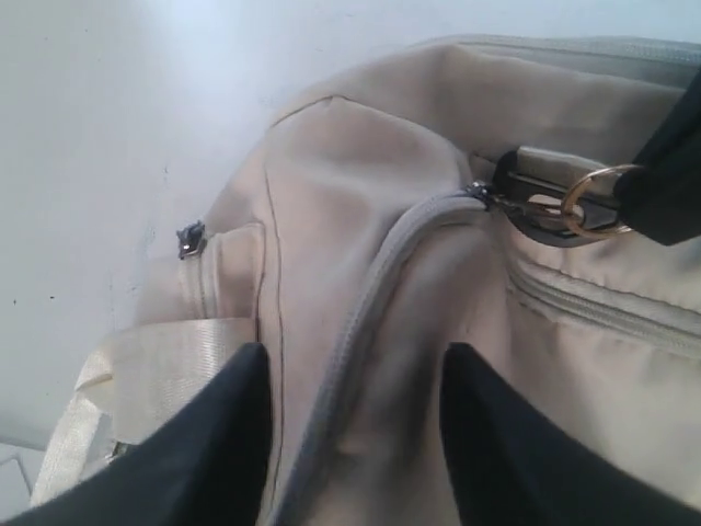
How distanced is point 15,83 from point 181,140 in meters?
0.161

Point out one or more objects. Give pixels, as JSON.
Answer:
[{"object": "grey zipper", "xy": [362, 308]}]

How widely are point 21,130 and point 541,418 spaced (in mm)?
451

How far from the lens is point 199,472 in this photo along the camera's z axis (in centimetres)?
7.0

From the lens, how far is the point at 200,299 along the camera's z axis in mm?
179

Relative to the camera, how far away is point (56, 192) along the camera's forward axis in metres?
0.387

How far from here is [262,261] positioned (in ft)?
0.549

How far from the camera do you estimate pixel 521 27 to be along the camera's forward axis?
1.465 feet

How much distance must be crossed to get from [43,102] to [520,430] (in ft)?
1.524

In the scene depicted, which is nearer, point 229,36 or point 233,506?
point 233,506

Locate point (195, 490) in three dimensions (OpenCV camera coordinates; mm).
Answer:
(-19, 31, 66)

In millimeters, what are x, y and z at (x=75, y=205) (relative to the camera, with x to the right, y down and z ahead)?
(-191, -23, 380)

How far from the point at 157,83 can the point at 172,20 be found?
78 mm

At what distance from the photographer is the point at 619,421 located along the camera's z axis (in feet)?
0.620

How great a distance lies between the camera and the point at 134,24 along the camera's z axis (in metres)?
0.478

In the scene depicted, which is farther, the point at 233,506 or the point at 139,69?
the point at 139,69

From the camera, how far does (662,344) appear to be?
18.4cm

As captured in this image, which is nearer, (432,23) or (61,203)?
(61,203)
